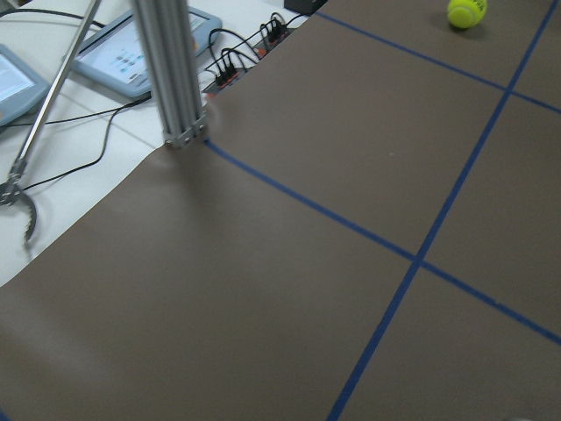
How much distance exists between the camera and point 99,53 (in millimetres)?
855

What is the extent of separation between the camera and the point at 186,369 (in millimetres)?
438

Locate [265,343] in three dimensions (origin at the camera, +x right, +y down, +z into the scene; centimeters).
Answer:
(-1.7, 14.7, 45.5)

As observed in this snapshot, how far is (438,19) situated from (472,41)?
0.289ft

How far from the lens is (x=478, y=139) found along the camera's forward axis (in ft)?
2.092

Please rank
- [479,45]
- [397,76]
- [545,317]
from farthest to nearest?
[479,45] → [397,76] → [545,317]

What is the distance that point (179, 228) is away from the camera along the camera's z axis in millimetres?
534

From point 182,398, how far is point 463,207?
43.1 centimetres

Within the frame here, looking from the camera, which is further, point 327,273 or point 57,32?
point 57,32

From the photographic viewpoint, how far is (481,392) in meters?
0.431

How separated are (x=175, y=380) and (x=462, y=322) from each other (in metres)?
0.329

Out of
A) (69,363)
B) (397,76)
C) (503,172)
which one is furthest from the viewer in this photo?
(397,76)

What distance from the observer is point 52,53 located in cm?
88.4

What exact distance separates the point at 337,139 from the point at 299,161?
0.076 metres

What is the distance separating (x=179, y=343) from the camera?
0.453m

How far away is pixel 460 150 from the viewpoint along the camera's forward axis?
2.046ft

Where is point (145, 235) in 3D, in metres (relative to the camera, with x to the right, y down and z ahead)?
(-0.174, 0.030, 0.527)

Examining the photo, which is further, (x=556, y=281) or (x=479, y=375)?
(x=556, y=281)

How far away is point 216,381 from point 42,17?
3.177 ft

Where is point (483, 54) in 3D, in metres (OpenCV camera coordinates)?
(0.380, -0.295, 0.761)

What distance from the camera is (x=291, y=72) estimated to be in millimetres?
718

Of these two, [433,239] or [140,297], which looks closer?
[140,297]

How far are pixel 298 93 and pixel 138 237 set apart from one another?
0.355 metres
